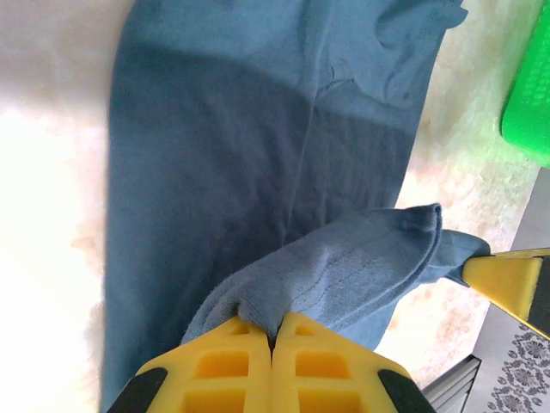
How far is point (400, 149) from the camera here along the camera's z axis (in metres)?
0.27

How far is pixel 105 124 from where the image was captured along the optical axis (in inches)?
5.41

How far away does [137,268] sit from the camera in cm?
16.4

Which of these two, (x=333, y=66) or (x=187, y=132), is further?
(x=333, y=66)

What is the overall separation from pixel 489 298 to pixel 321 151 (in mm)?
133

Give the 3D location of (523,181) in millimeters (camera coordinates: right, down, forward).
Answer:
(376, -42, 494)

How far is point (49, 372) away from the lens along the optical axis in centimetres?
15.4

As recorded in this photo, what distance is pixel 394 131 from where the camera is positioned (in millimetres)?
255

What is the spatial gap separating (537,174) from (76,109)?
0.64 metres

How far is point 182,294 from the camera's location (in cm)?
18.0

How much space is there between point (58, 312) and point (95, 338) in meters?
0.02

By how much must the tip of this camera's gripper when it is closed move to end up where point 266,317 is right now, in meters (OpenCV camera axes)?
(-0.001, -0.008, -0.012)

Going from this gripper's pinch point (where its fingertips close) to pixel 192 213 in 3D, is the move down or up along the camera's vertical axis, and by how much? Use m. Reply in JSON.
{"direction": "up", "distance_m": 0.032}

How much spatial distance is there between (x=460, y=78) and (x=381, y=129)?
116 mm

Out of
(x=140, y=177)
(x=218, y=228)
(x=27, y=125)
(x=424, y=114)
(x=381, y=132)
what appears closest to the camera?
(x=27, y=125)

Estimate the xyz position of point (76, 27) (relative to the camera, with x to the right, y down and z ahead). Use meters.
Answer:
(-0.070, -0.066, 0.122)

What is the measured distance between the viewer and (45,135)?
0.13 metres

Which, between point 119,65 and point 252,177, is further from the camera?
point 252,177

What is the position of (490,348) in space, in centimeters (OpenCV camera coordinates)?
(43.1, 27.2, 65.1)

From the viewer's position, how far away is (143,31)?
134 mm

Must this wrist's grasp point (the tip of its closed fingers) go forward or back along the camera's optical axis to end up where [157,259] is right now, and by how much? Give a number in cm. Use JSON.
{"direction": "forward", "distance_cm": 7.5}

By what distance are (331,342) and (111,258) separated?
0.387 feet

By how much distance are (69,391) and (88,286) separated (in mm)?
56

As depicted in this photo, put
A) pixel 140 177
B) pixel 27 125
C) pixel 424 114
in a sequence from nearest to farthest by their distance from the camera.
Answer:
pixel 27 125
pixel 140 177
pixel 424 114

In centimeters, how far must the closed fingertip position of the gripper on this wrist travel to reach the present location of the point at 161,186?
9.5

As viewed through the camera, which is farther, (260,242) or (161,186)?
(260,242)

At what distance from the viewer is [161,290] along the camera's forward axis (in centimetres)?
17.4
